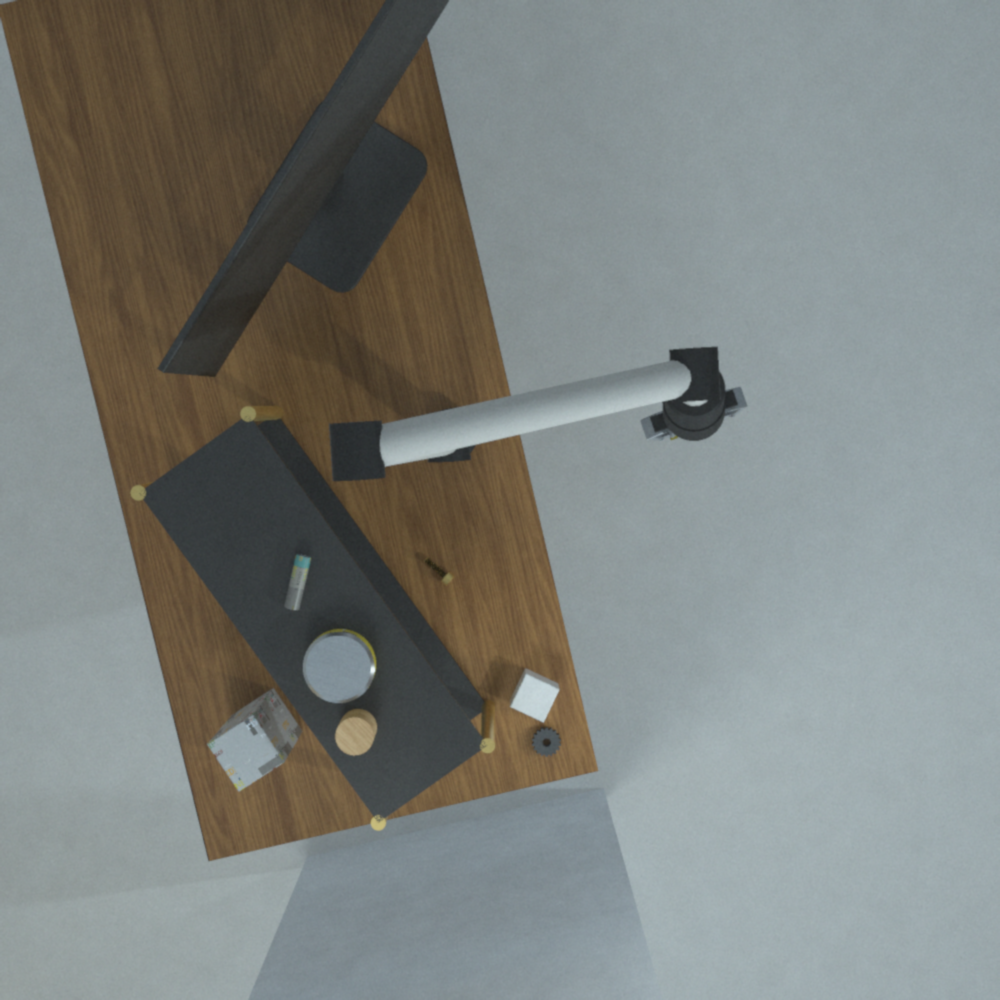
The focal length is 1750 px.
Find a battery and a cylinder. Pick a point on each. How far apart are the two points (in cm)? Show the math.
Battery: pixel (297, 582), depth ≈ 207.9 cm
Cylinder: pixel (356, 732), depth ≈ 205.1 cm
Offset across the image ≈ 18.9 cm
Depth offset = 207.9 - 205.1 = 2.8 cm
Straight-line distance = √(offset across the image² + depth offset²) = √(18.9² + 2.8²) = 19.1 cm
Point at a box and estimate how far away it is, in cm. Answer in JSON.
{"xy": [255, 739], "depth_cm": 217.7}
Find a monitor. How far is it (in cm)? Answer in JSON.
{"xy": [323, 185], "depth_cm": 215.0}
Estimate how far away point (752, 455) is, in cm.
322.3
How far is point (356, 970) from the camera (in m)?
2.502
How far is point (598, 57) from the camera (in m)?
3.181
